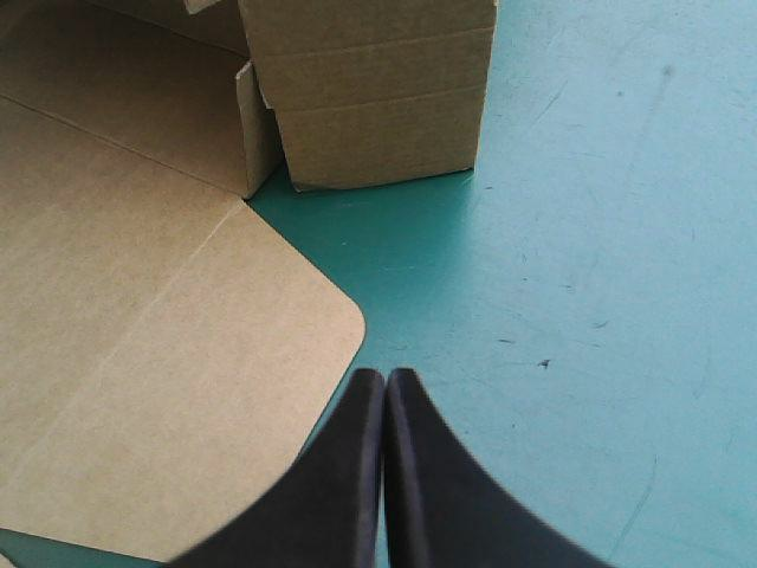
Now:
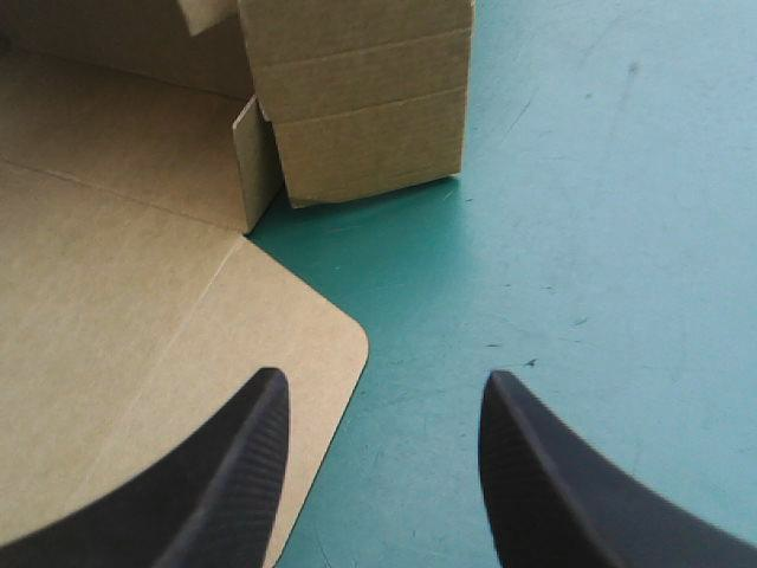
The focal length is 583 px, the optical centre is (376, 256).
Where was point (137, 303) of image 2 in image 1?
[123, 258]
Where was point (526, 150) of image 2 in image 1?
[553, 143]
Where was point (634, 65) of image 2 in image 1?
[669, 68]
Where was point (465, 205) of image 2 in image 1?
[484, 192]
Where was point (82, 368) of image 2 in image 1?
[54, 320]
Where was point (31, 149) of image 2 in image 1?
[27, 88]
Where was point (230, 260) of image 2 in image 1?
[226, 224]
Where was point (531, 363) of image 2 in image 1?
[545, 364]
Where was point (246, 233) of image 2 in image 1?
[246, 198]
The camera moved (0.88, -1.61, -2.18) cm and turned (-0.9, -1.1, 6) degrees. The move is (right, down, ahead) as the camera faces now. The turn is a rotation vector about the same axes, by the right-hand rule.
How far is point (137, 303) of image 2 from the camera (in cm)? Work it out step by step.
In image 1: (123, 258)
Lens distortion: small
Without the rotation = (123, 258) rotated by (0.9, 1.1, -6) degrees = (137, 275)
Shift in y = 275 - 303 = -28 px
Pixels from centre = 275 - 256 = 19 px
Depth = (focal length * move down - pixels from centre * move ahead) / shift = (583 * (-1.61) - 19 * (-2.18)) / (-28) = (-938.63 - (-41.42)) / (-28) = -897.21 / (-28) = 32.0 cm
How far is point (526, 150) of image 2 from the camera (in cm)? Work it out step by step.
In image 1: (553, 143)
Lens distortion: small
Without the rotation = (553, 143) rotated by (0.9, 1.1, -6) degrees = (552, 114)
Shift in y = 114 - 150 = -36 px
Pixels from centre = 114 - 256 = -142 px
Depth = (focal length * move down - pixels from centre * move ahead) / shift = (583 * (-1.61) - (-142) * (-2.18)) / (-36) = (-938.63 - 309.56) / (-36) = -1248.19 / (-36) = 34.7 cm
